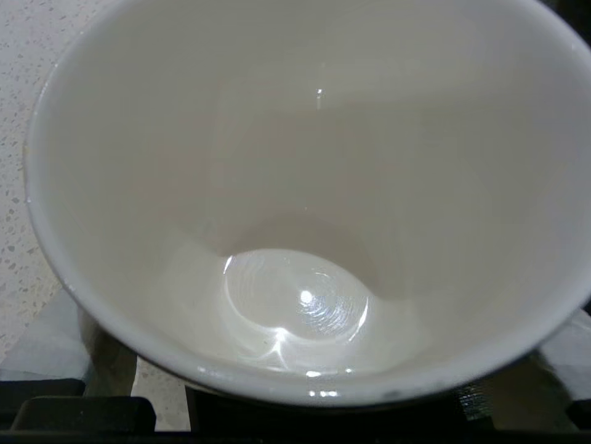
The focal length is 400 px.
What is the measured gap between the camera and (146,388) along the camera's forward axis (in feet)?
0.516

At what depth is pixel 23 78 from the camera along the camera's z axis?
0.782 feet

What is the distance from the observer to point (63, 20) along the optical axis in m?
0.258

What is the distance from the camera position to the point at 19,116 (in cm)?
22.7

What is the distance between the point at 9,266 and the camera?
0.624 feet

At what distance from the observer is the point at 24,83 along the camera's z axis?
9.29 inches

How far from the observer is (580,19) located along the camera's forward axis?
195 mm

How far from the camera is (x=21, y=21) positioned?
258mm
